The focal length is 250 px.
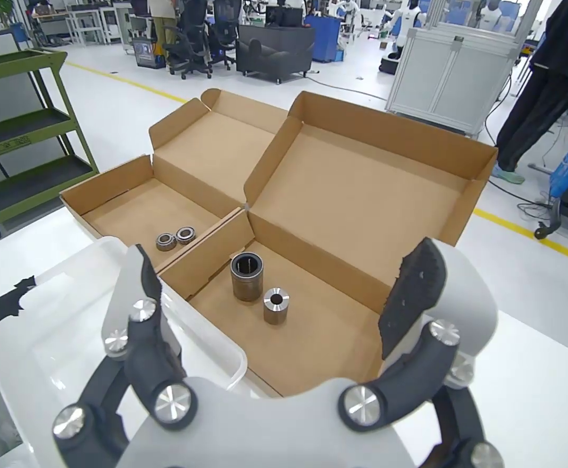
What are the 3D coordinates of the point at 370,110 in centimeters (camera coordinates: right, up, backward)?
(13.1, 19.1, -38.2)

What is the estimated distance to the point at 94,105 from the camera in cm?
237.5

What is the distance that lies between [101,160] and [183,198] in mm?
1593

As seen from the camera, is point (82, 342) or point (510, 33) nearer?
point (82, 342)

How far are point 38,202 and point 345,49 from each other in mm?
4891

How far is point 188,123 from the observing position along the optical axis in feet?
2.091

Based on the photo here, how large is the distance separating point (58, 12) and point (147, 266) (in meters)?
6.412

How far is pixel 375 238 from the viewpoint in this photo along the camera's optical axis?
1.291ft

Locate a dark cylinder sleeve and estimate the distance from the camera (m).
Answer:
[247,277], 0.368 m

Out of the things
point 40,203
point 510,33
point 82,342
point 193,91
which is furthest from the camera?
point 193,91

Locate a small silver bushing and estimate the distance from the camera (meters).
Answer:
(277, 307), 0.359 meters

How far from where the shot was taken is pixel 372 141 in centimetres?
42.1

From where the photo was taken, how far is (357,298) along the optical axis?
0.421 metres

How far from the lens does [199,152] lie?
0.582 meters

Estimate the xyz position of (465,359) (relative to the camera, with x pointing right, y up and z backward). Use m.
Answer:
(0.057, -0.040, -0.078)

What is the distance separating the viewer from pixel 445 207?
1.231 feet

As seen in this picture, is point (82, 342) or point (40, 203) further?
point (40, 203)

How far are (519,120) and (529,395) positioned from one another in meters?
2.382

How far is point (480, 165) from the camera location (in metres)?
0.345
